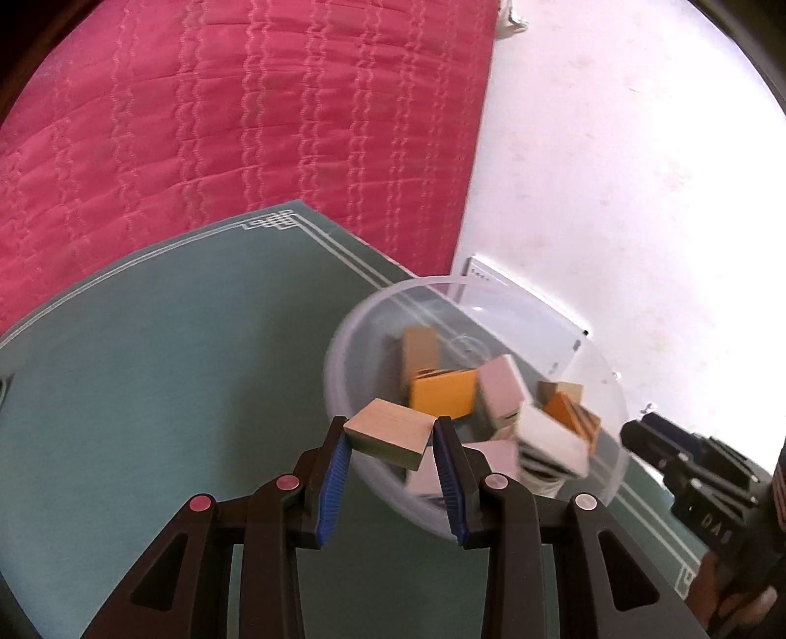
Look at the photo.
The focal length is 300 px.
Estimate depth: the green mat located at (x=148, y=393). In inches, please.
The green mat located at (x=148, y=393) lies at roughly 6.8 in from the camera.
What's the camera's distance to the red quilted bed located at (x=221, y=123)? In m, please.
In this image, the depth of the red quilted bed located at (x=221, y=123) is roughly 0.291 m.
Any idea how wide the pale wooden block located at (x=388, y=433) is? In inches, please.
A gripper closing on the pale wooden block located at (x=388, y=433) needs an opening of about 1.1 in.
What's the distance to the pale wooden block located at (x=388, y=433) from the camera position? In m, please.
The range from the camera to the pale wooden block located at (x=388, y=433) is 0.105 m.
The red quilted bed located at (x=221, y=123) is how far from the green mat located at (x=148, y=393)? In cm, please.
The straight-line distance between the green mat located at (x=148, y=393) and the red quilted bed located at (x=221, y=123) is 37.3 cm.
